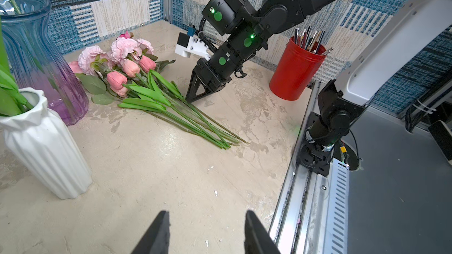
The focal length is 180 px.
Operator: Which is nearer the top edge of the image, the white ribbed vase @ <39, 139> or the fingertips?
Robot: The white ribbed vase @ <39, 139> is closer to the top edge than the fingertips.
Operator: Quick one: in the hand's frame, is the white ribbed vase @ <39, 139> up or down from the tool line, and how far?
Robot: In the gripper's frame, the vertical correction needed to align with the white ribbed vase @ <39, 139> is 0.032 m down.
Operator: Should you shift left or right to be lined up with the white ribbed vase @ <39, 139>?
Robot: Easy: left.
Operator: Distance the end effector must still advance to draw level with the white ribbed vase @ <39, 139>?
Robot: The white ribbed vase @ <39, 139> is 0.118 m ahead.
